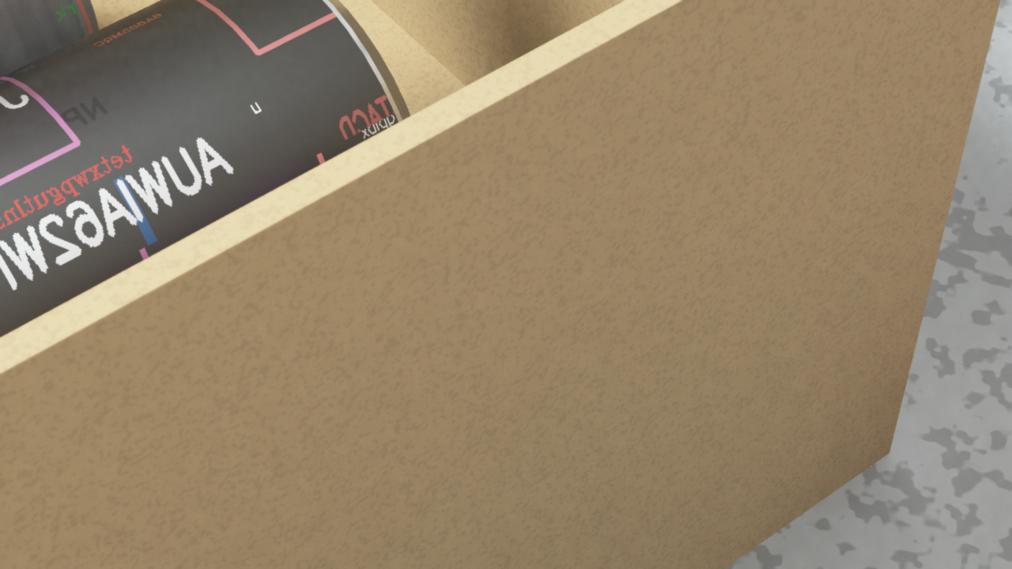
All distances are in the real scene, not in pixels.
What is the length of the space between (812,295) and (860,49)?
6.0 cm

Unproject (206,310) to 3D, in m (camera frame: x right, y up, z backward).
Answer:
(-0.038, -0.003, -0.270)

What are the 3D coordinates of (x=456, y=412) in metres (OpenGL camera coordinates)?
(-0.008, -0.020, -0.327)

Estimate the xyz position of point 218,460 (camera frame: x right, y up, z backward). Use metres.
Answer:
(-0.040, -0.024, -0.293)

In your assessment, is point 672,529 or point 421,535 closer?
point 421,535

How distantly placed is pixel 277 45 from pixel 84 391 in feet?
0.569

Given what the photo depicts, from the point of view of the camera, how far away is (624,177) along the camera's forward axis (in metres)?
0.316

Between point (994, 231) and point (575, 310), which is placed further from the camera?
point (994, 231)

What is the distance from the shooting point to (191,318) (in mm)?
269

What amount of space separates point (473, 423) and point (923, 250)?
0.112 m

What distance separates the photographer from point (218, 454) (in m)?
0.292

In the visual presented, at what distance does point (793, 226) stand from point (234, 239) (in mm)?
126

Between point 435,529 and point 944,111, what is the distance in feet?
0.377

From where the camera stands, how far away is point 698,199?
0.334 m

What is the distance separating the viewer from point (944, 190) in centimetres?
39.1

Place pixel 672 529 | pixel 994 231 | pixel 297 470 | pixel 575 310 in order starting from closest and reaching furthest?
pixel 297 470, pixel 575 310, pixel 672 529, pixel 994 231

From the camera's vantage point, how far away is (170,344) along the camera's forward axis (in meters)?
0.270

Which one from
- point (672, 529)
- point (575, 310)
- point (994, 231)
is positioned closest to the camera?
point (575, 310)

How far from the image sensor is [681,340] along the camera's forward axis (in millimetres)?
360

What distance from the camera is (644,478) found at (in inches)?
15.15

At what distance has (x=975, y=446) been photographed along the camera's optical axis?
0.457m

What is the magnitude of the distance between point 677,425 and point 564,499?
2.6cm

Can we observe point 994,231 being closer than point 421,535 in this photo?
No
